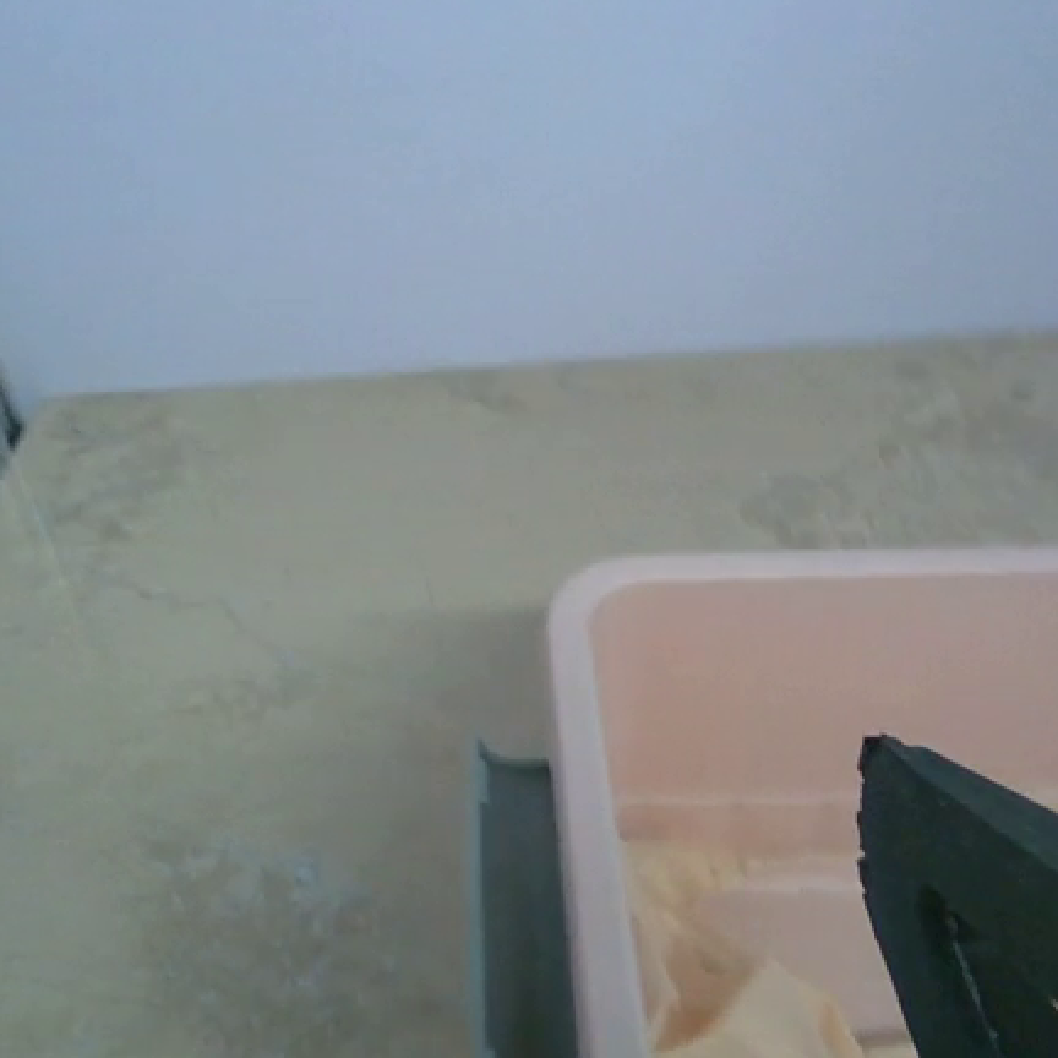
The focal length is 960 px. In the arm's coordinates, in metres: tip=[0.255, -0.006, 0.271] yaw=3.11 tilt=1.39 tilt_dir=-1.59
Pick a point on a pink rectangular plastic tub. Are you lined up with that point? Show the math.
Pink rectangular plastic tub: at (721, 684)
Spot straight below the gripper: below the picture
Offset right in the picture ≈ 0.092 m
Offset up in the picture ≈ 0.153 m
Picture right, in the arm's axes = (cos(yaw), sin(yaw)) = (cos(3.11), sin(3.11)) = (-1.000, 0.032)
Picture up, in the arm's axes = (-sin(yaw), cos(yaw)) = (-0.032, -1.000)
Move = offset right × picture right + offset up × picture up = 0.092 × (-1.000, 0.032) + 0.153 × (-0.032, -1.000) = (-0.097, -0.150) m
New position = tip + move = (0.255, -0.006) + (-0.097, -0.150) = (0.158, -0.156) m
Length of the move = √((-0.097)² + (-0.150)²) = 0.179 m
Lined up (within 0.02 m)? 0.179 ≥ 0.02, so no
